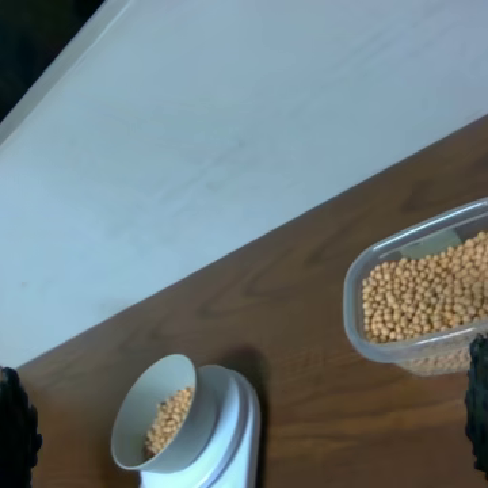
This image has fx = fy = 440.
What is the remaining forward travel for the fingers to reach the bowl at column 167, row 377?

about 31.4 centimetres

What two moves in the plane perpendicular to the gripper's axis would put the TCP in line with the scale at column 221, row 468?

left: 1.3 centimetres, then down: 29.1 centimetres

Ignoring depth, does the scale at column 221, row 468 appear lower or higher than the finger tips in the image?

lower

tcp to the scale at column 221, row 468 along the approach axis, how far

about 21.2 centimetres

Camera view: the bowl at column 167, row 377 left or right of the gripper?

left

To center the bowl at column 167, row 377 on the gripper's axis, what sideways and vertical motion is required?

left: 7.8 centimetres, then down: 27.3 centimetres

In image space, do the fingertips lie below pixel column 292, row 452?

no

